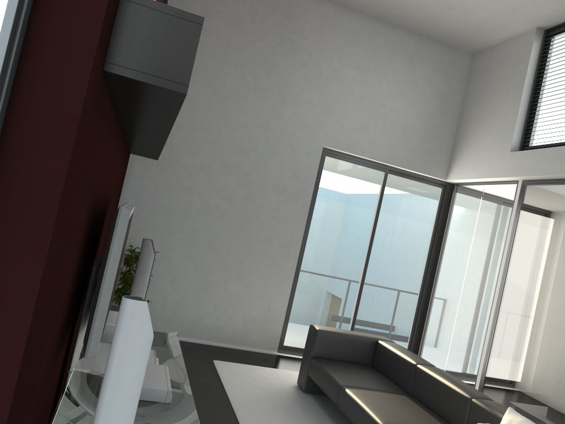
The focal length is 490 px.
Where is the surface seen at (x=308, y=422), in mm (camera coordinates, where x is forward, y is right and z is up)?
(4159, 218, -1785)

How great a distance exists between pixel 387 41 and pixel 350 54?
0.58 metres

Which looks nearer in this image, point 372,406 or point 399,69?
point 372,406

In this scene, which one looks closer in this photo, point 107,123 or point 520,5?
point 107,123

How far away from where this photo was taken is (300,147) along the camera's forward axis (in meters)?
6.15

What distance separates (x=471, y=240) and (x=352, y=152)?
6.17 ft

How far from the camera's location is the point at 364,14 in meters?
6.33

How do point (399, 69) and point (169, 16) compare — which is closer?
point (169, 16)

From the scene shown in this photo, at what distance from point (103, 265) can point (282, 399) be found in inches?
104

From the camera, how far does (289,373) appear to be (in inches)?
214

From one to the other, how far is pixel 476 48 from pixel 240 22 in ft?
10.5

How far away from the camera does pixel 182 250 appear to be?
19.0 ft

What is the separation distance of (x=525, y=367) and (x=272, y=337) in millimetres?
2838

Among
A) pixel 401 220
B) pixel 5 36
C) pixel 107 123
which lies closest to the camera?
pixel 5 36

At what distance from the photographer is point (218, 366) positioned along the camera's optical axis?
5107 millimetres

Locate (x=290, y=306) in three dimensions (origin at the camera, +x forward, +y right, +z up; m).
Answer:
(6.29, 0.10, -1.21)

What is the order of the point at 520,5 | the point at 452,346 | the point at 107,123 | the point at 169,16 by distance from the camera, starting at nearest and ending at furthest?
1. the point at 169,16
2. the point at 107,123
3. the point at 520,5
4. the point at 452,346

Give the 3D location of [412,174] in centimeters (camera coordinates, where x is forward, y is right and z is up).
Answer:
(671, 179, 51)

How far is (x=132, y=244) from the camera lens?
18.5 feet

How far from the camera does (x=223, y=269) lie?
5.93 metres

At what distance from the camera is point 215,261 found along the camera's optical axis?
232 inches

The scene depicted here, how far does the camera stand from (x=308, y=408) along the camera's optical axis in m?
4.49

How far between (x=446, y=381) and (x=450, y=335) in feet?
7.87
